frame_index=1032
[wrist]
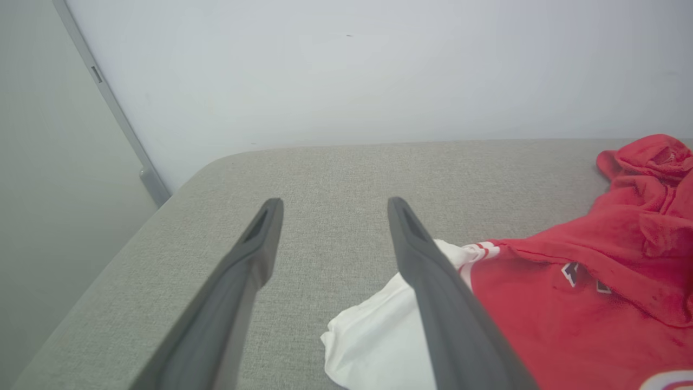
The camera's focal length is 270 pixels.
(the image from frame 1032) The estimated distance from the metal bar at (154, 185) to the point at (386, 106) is 0.73 meters.
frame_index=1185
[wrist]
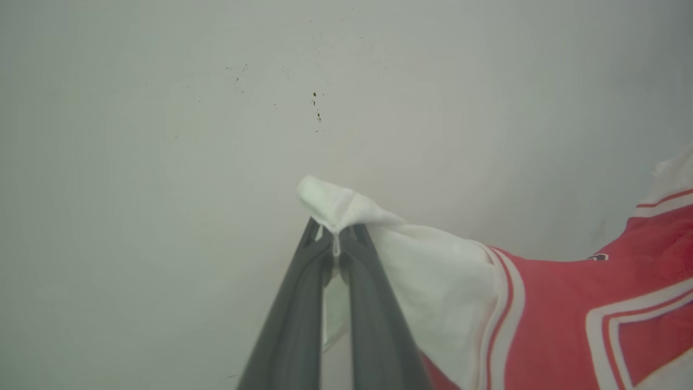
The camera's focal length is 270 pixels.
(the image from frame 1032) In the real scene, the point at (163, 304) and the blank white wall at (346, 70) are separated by 0.52 meters, point to point.
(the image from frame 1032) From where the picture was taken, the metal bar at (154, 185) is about 0.80 meters away.
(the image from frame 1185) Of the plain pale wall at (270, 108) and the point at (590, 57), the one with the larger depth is the point at (590, 57).
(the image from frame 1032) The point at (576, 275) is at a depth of 0.21 meters.
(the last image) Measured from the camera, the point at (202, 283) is 0.35 meters away.
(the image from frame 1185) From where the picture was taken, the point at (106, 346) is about 0.34 meters away.
